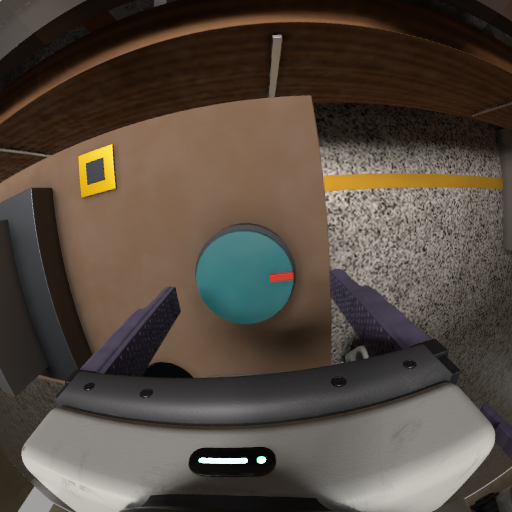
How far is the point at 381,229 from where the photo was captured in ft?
3.58

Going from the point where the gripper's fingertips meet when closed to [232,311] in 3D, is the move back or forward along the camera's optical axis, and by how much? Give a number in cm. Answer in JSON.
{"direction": "forward", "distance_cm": 5.8}

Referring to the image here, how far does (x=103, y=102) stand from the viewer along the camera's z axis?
0.52m

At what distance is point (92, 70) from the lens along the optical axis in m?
0.36

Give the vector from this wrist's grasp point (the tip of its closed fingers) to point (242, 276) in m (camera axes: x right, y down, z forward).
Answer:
(-0.011, -0.009, 0.049)

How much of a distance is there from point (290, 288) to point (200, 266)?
0.10 meters

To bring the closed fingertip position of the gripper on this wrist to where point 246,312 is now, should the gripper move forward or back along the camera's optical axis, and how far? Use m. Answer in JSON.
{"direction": "forward", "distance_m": 0.058}

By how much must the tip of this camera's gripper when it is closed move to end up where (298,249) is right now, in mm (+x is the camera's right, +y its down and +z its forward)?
(52, -37, 83)

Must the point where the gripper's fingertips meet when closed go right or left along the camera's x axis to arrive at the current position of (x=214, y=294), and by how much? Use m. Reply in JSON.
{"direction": "left", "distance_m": 0.041}

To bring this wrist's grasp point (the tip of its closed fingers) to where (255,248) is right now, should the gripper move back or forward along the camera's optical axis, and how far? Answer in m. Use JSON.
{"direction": "forward", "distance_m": 0.043}

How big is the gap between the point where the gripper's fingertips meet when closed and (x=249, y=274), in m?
0.05

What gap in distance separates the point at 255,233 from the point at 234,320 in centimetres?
9.6

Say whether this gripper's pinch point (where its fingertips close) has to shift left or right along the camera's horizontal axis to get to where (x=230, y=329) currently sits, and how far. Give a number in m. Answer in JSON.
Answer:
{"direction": "left", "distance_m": 0.030}

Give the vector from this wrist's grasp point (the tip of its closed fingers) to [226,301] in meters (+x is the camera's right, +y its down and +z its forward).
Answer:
(-0.029, 0.018, 0.055)

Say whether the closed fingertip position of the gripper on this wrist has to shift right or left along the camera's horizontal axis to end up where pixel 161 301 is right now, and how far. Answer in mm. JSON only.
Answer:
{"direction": "left", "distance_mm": 66}

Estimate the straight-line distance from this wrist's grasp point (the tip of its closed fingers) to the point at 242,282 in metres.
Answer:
0.05

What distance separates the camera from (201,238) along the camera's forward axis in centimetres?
28.9

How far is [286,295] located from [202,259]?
9.4 cm

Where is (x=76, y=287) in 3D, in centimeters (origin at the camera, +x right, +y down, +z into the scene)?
(-26.5, 4.7, 30.7)

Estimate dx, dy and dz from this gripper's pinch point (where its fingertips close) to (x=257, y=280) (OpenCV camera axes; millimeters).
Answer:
(4, -5, 50)
